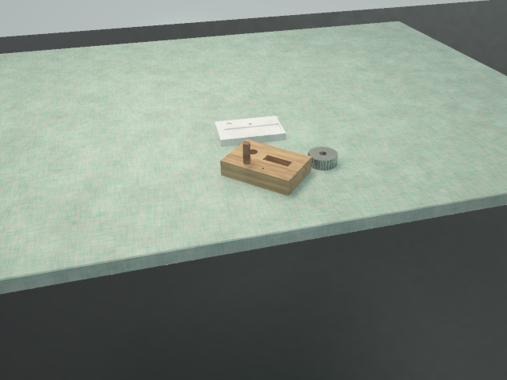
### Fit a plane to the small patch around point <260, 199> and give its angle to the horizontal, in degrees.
0 deg

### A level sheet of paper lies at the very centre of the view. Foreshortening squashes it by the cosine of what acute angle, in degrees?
56 deg

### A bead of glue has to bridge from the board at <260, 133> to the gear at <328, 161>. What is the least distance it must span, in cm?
9.2 centimetres

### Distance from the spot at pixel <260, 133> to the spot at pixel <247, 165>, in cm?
17.3 centimetres

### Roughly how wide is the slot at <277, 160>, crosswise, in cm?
2.0 centimetres

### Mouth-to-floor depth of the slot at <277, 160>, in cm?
1.2 centimetres

